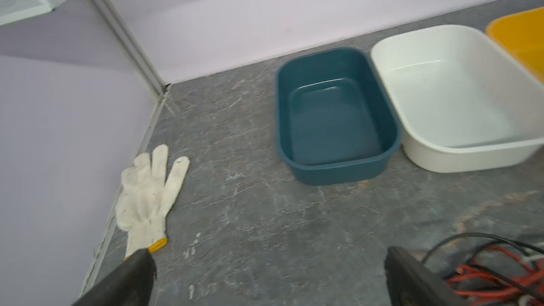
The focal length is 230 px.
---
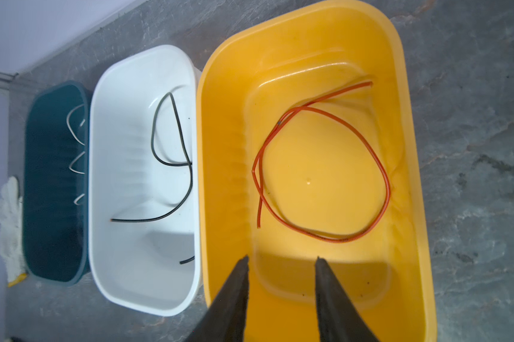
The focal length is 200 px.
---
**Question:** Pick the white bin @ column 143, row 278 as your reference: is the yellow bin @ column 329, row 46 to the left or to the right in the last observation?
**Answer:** Right

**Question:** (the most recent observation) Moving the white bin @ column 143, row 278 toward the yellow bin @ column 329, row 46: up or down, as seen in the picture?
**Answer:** Up

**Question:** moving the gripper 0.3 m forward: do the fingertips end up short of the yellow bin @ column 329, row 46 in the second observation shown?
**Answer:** No

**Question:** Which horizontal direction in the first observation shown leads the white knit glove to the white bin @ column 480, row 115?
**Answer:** Right

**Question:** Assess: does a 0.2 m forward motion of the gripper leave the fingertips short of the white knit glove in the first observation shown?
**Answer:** Yes

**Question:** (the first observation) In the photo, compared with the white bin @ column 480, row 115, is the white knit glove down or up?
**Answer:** Down

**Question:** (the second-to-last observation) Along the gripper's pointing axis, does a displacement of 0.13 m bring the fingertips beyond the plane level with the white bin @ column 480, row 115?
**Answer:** No

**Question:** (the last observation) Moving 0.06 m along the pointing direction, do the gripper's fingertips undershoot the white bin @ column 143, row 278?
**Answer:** Yes

